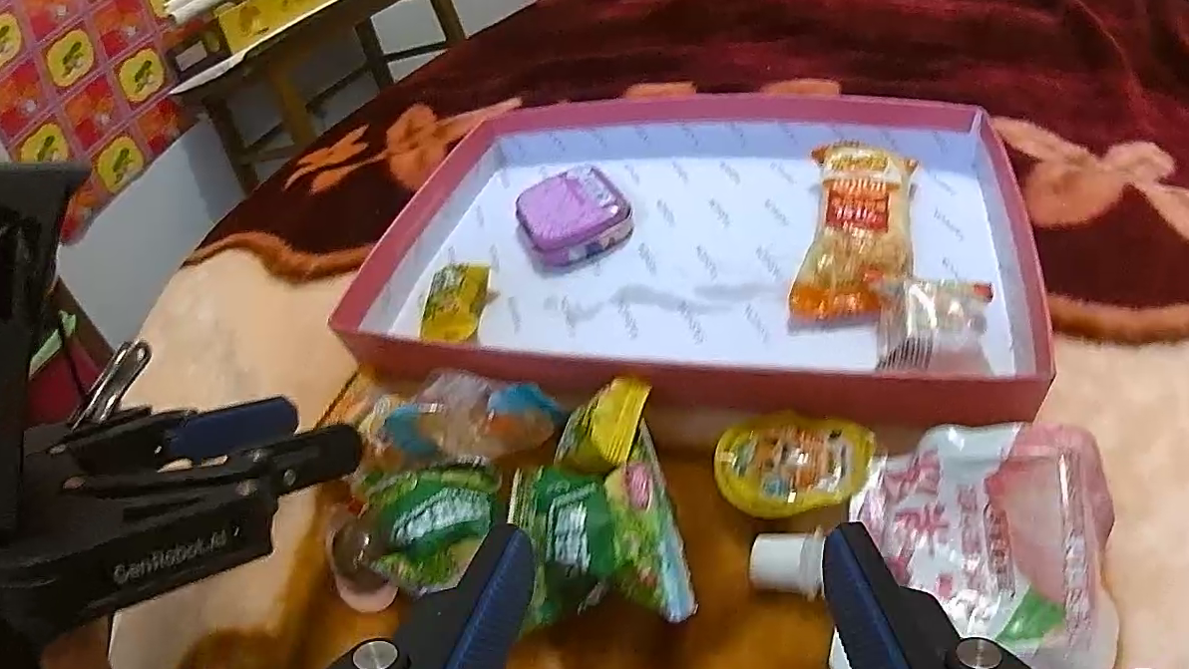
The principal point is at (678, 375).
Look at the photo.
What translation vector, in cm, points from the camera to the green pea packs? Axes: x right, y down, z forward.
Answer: (-2.2, 4.1, 15.3)
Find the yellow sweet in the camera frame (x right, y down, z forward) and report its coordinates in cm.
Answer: (-9.6, -3.1, 24.5)
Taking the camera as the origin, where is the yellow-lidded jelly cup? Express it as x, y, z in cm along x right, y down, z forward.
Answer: (3.3, 2.8, 17.8)
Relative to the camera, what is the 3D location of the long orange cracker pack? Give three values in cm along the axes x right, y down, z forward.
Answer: (6.7, -5.4, 22.6)
